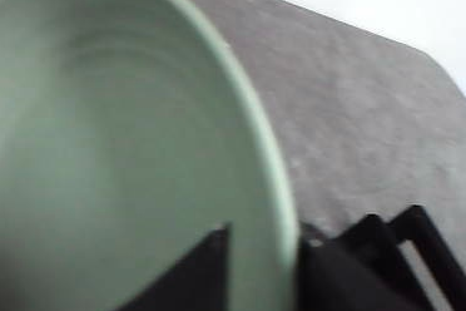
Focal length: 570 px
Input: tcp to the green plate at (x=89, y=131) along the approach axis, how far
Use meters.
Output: 0.078 meters
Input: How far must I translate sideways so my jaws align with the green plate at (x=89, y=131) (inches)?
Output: Left 2.5 inches
